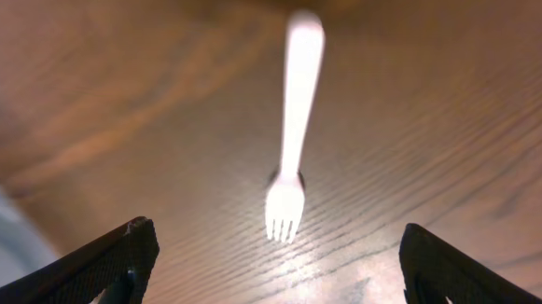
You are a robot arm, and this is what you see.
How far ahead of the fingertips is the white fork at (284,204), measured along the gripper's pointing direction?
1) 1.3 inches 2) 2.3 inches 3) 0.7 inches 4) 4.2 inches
4
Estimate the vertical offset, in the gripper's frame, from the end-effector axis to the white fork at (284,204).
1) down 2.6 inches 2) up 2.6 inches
1
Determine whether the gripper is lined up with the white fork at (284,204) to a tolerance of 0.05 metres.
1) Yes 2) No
2
